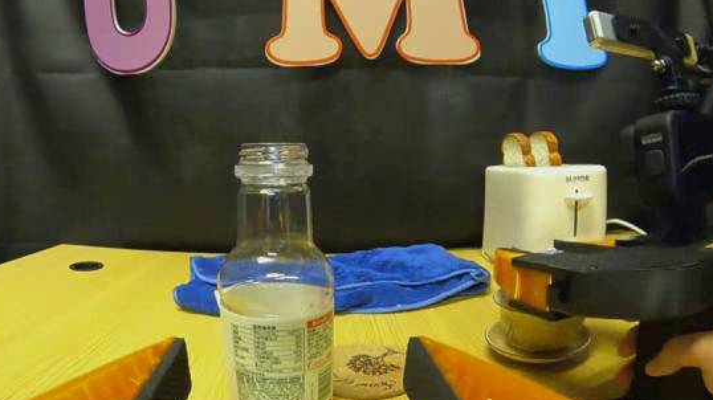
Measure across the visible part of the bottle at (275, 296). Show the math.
Actual size: about 5.4 cm
Edge pixels: (218, 296), (333, 296)
Size in the image = 333 - 218 = 115 px
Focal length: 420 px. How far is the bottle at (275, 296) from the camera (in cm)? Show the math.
Distance = focal length * actual size / size in the image = 420 * 5.4 / 115 = 19.7 cm
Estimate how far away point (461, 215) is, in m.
0.641
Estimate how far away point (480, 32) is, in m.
0.603
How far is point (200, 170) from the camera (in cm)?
63.7
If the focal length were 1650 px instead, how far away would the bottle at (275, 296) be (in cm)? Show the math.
Distance = focal length * actual size / size in the image = 1650 * 5.4 / 115 = 77.5 cm
